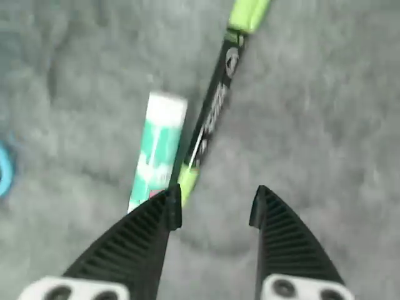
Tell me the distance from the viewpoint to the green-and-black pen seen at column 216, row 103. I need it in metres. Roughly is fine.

Its depth is about 0.15 metres.

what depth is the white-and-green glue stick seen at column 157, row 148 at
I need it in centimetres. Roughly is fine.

Roughly 15 centimetres.

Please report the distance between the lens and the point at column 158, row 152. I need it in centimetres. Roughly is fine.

15 centimetres or so.

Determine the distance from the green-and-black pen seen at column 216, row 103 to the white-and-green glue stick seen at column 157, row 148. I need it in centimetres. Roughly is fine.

About 4 centimetres, straight-line.

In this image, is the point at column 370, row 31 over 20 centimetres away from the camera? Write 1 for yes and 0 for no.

0

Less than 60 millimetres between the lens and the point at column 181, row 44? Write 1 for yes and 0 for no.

0

